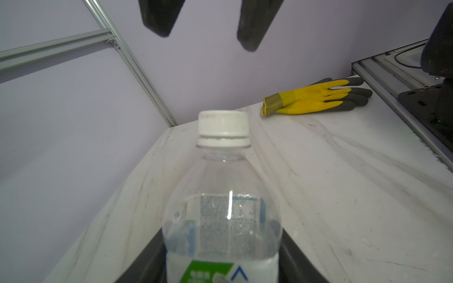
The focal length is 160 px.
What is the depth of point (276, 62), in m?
0.527
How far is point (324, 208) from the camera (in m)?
0.225
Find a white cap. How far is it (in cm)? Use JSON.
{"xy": [222, 126], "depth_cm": 7.8}
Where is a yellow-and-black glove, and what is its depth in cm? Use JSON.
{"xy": [312, 98], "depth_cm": 40.1}
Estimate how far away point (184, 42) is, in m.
0.558
